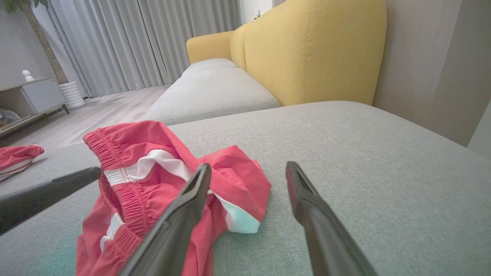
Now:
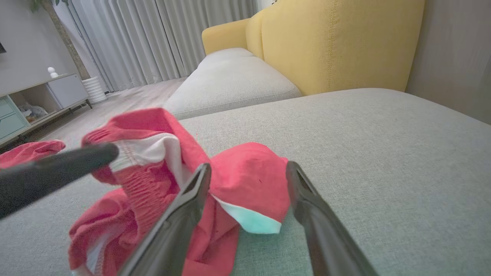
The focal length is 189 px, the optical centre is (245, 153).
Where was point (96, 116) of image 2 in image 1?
[73, 121]
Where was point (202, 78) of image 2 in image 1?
[186, 87]
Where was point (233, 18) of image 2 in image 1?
[217, 27]
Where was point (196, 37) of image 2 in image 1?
[180, 45]
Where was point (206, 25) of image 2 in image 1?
[191, 33]
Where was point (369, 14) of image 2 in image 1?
[338, 35]
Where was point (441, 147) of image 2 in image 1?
[391, 152]
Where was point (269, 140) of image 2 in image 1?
[245, 146]
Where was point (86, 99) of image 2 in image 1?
[63, 104]
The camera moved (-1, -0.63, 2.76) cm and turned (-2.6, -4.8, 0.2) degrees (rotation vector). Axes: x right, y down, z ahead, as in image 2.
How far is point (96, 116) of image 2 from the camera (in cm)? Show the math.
Same point in image 1: (73, 121)
Lens distortion: too large to triangulate
Depth ~ 224.3 cm
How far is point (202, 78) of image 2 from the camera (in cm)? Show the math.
Same point in image 1: (186, 87)
Lens distortion: small
Without the rotation = (186, 87) rotated by (2.6, 4.8, -0.2) degrees = (202, 79)
Shift in y = 79 - 78 = 1 px, too small to triangulate
Depth ~ 94.6 cm
